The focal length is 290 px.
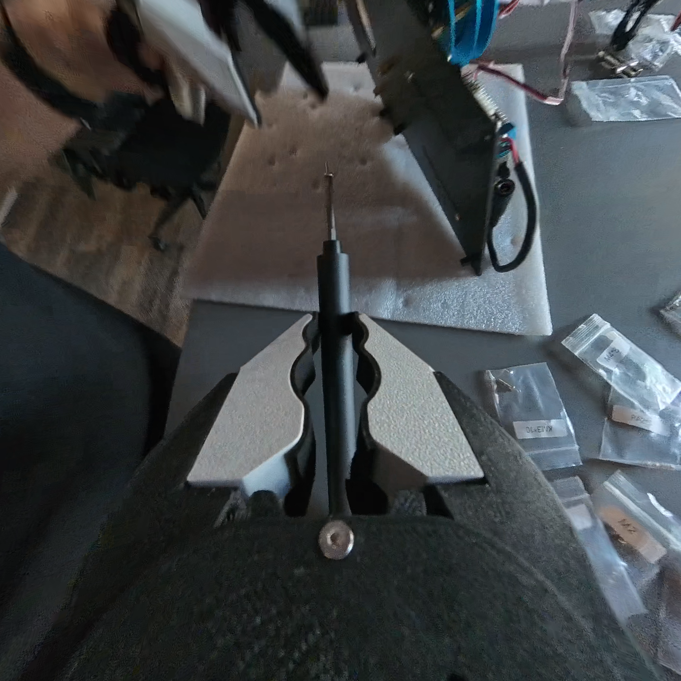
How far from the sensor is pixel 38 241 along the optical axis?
171.7 centimetres

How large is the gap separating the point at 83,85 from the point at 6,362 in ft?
0.68

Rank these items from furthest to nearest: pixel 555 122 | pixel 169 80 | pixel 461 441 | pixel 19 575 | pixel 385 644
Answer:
1. pixel 555 122
2. pixel 169 80
3. pixel 19 575
4. pixel 461 441
5. pixel 385 644

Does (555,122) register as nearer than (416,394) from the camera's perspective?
No

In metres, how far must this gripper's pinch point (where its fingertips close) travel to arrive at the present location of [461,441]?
0.10

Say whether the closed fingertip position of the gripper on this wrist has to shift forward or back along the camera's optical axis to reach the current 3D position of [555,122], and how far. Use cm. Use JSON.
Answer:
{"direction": "forward", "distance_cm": 11.9}

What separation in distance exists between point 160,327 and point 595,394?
1.65 m

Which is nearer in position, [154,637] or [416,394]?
[154,637]

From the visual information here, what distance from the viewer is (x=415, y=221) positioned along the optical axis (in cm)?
23.8

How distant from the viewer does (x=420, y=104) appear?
0.563 feet

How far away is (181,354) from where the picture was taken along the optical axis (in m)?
0.21

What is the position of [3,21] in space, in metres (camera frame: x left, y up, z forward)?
(0.213, 0.202, 0.180)

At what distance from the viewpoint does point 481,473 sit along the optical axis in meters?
0.07

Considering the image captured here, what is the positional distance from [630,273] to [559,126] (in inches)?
6.47

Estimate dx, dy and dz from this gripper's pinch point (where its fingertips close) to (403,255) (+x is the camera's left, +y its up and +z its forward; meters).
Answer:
(-0.052, 0.054, 0.074)

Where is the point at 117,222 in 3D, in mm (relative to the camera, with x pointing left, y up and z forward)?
(1341, 711, 1722)

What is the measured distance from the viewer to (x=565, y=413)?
177 millimetres

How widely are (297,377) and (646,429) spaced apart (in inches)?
8.51

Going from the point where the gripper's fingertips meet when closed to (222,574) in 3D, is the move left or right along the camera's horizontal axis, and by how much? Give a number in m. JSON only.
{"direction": "left", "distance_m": 0.017}

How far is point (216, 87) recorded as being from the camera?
0.453 ft

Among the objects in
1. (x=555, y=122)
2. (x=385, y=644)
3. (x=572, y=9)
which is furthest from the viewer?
(x=572, y=9)

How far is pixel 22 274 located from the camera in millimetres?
171

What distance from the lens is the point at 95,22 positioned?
170mm

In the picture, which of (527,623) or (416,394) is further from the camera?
(416,394)

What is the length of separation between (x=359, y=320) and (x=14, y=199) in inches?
113.98

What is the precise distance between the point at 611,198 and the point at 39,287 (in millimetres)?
422

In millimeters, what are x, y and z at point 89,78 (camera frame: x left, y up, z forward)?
(175, 184, 200)
